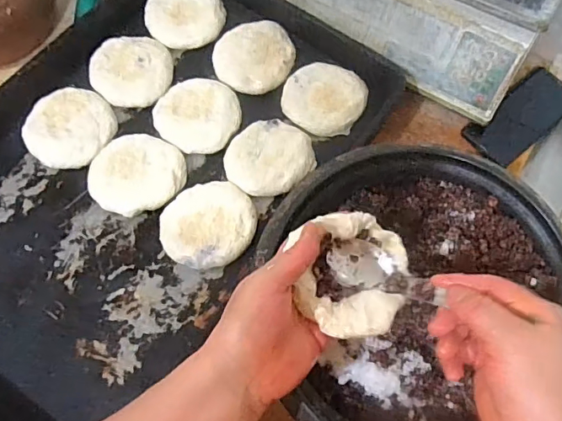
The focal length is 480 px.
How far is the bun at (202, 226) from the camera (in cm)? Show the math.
Endpoints: (158, 225), (257, 225)
True size ≈ 11.6 cm
Size in the image = 257 − 158 = 99 px
Depth = focal length × true size ÷ size in the image = 480 × 11.6 ÷ 99 = 56.2 cm
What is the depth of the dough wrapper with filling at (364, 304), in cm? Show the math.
Endpoints: (345, 212), (345, 340)
True size ≈ 10.1 cm
Size in the image = 340 − 212 = 128 px
Depth = focal length × true size ÷ size in the image = 480 × 10.1 ÷ 128 = 37.9 cm
